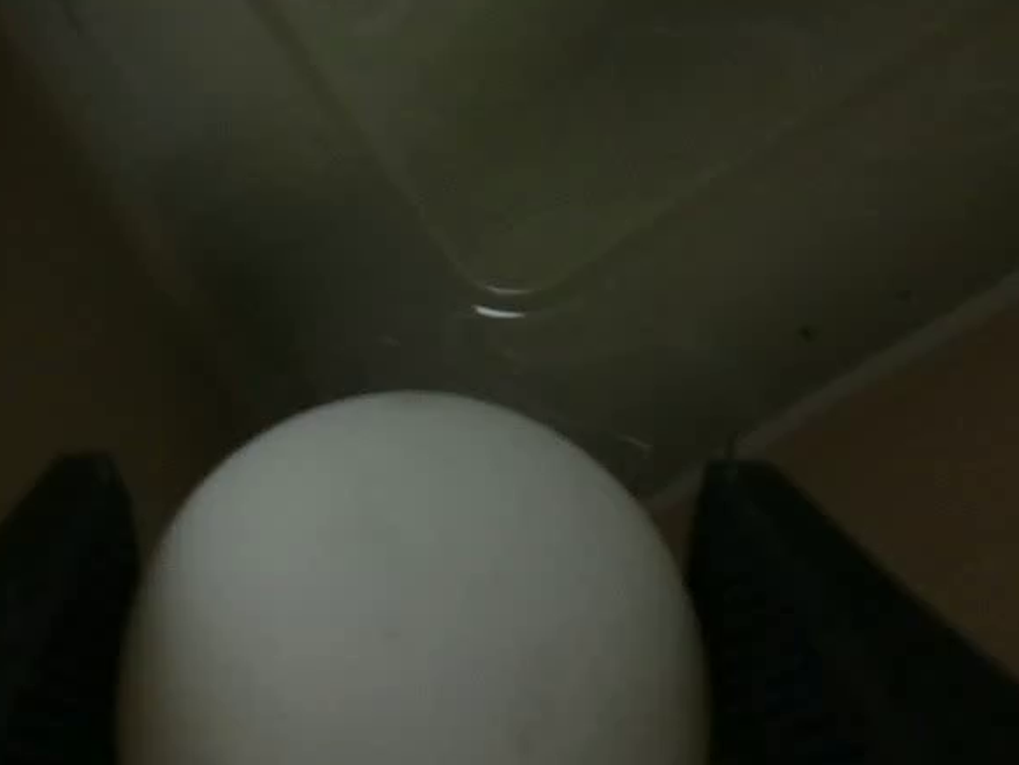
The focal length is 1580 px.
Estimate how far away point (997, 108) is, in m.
0.217
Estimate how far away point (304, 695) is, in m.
0.092
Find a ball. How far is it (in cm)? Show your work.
Location: (415, 632)
Edge pixels: (139, 595), (686, 595)
Size in pixels = 686 - 139 = 547 px
Real size: about 3.5 cm
Distance = focal length * real size / size in pixels = 1580 * 3.5 / 547 = 10.1 cm
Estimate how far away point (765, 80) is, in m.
0.222
